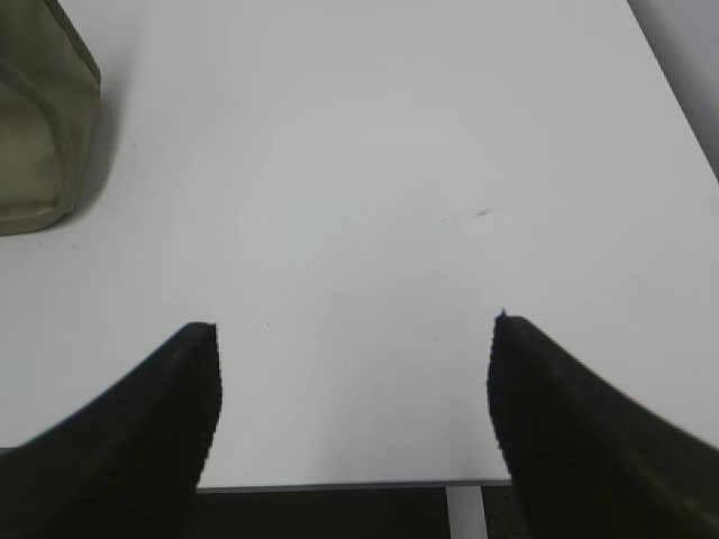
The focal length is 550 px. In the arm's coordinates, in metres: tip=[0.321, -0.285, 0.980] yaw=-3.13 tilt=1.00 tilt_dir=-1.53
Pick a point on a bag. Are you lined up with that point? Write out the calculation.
Bag: at (41, 135)
Going straight down, the gripper lands at: (370, 518)
Gap right in the picture ≈ -0.211 m
Gap up in the picture ≈ 0.226 m
Picture right, in the arm's axes = (cos(yaw), sin(yaw)) = (cos(-3.13), sin(-3.13)) = (-1.000, -0.012)
Picture up, in the arm's axes = (-sin(yaw), cos(yaw)) = (0.012, -1.000)
Move = gap right × picture right + gap up × picture up = -0.211 × (-1.000, -0.012) + 0.226 × (0.012, -1.000) = (0.214, -0.223) m
Target = tip + move = (0.321, -0.285) + (0.214, -0.223) = (0.535, -0.508) m
Length of the move = √(0.214² + (-0.223)²) = 0.309 m
Lined up (within 0.02 m)? 0.309 ≥ 0.02, so no
